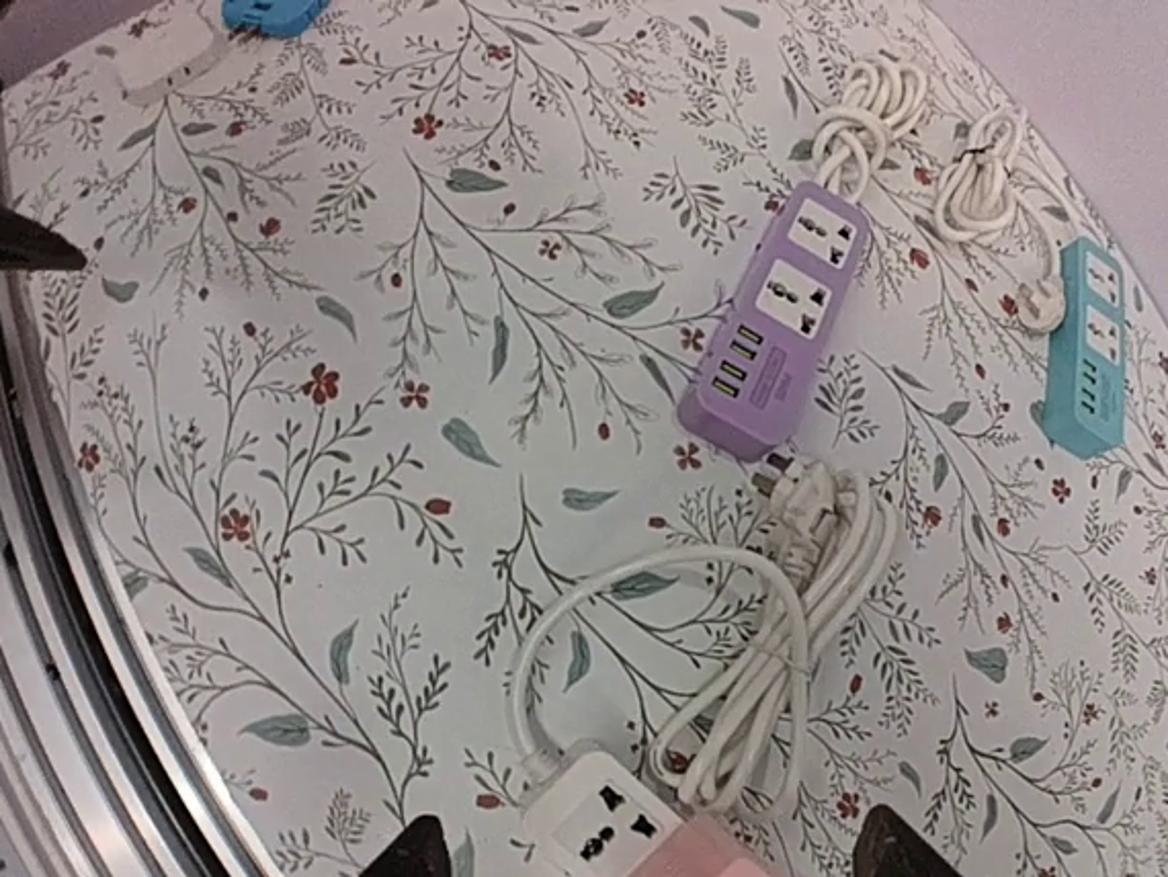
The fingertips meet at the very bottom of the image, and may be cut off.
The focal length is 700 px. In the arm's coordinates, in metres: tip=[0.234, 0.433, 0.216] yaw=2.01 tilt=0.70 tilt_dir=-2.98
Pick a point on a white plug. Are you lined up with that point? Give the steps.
White plug: pixel (595, 820)
Where the gripper would land if lowered vertically: (543, 719)
Gap right in the picture ≈ 0.018 m
Gap up in the picture ≈ -0.040 m
Picture right, in the arm's axes = (cos(yaw), sin(yaw)) = (cos(2.01), sin(2.01)) = (-0.425, 0.905)
Picture up, in the arm's axes = (-sin(yaw), cos(yaw)) = (-0.905, -0.425)
Move = gap right * picture right + gap up * picture up = 0.018 * (-0.425, 0.905) + (-0.040) * (-0.905, -0.425) = (0.029, 0.033) m
New position = tip + move = (0.234, 0.433) + (0.029, 0.033) = (0.263, 0.466) m
Length of the move = sqrt(0.029^2 + 0.033^2) = 0.044 m
Lined up (within 0.02 m)? 0.044 >= 0.02, so no
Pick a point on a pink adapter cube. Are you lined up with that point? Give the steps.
Pink adapter cube: pixel (701, 871)
Where the gripper would land if lowered vertically: (543, 719)
Gap right in the picture ≈ 0.046 m
Gap up in the picture ≈ -0.049 m
Picture right, in the arm's axes = (cos(yaw), sin(yaw)) = (cos(2.01), sin(2.01)) = (-0.425, 0.905)
Picture up, in the arm's axes = (-sin(yaw), cos(yaw)) = (-0.905, -0.425)
Move = gap right * picture right + gap up * picture up = 0.046 * (-0.425, 0.905) + (-0.049) * (-0.905, -0.425) = (0.025, 0.062) m
New position = tip + move = (0.234, 0.433) + (0.025, 0.062) = (0.259, 0.495) m
Length of the move = sqrt(0.025^2 + 0.062^2) = 0.067 m
Lined up (within 0.02 m)? 0.067 >= 0.02, so no
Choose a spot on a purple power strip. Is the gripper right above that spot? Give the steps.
Purple power strip: pixel (746, 400)
Where the gripper would land if lowered vertically: (543, 719)
Gap right in the picture ≈ 0.089 m
Gap up in the picture ≈ 0.140 m
Picture right, in the arm's axes = (cos(yaw), sin(yaw)) = (cos(2.01), sin(2.01)) = (-0.425, 0.905)
Picture up, in the arm's axes = (-sin(yaw), cos(yaw)) = (-0.905, -0.425)
Move = gap right * picture right + gap up * picture up = 0.089 * (-0.425, 0.905) + 0.140 * (-0.905, -0.425) = (-0.165, 0.021) m
New position = tip + move = (0.234, 0.433) + (-0.165, 0.021) = (0.069, 0.454) m
Length of the move = sqrt((-0.165)^2 + 0.021^2) = 0.166 m
Lined up (within 0.02 m)? 0.166 >= 0.02, so no
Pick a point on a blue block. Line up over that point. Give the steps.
Blue block: pixel (1082, 419)
Where the gripper would land if lowered vertically: (543, 719)
Gap right in the picture ≈ 0.315 m
Gap up in the picture ≈ 0.149 m
Picture right, in the arm's axes = (cos(yaw), sin(yaw)) = (cos(2.01), sin(2.01)) = (-0.425, 0.905)
Picture up, in the arm's axes = (-sin(yaw), cos(yaw)) = (-0.905, -0.425)
Move = gap right * picture right + gap up * picture up = 0.315 * (-0.425, 0.905) + 0.149 * (-0.905, -0.425) = (-0.269, 0.222) m
New position = tip + move = (0.234, 0.433) + (-0.269, 0.222) = (-0.035, 0.655) m
Length of the move = sqrt((-0.269)^2 + 0.222^2) = 0.349 m
Lined up before moving (within 0.02 m)? 0.349 >= 0.02, so no
